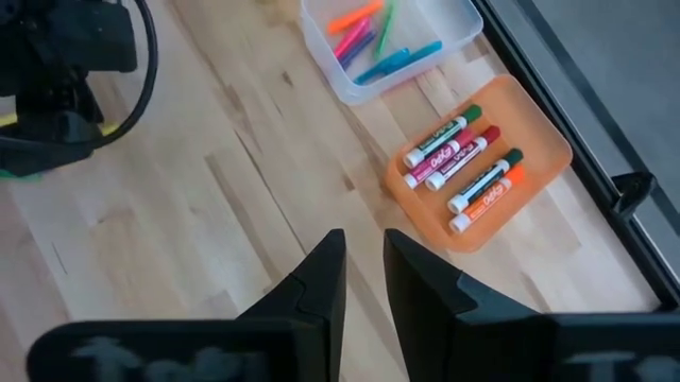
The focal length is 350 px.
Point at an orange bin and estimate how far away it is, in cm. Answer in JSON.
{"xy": [511, 111], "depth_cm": 42.0}
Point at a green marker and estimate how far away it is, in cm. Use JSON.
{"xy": [388, 27], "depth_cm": 44.8}
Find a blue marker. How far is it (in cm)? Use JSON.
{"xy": [400, 54], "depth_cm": 43.9}
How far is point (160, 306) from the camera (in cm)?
34.3
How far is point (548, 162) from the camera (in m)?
0.408
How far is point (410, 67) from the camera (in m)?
0.387
